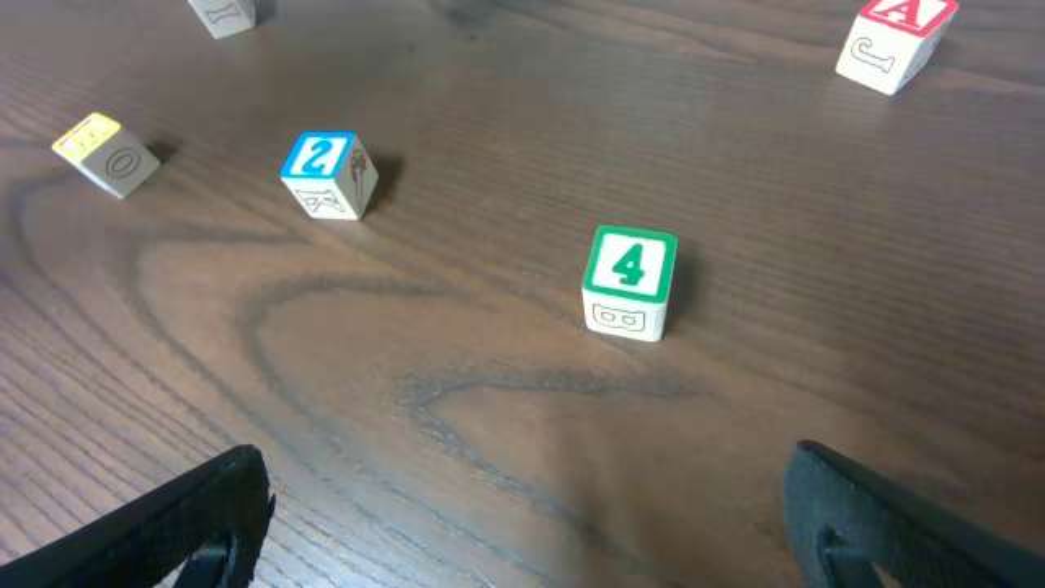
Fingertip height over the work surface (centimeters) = 9.4
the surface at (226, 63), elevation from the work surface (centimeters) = 0.0
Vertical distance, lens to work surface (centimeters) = 19.2
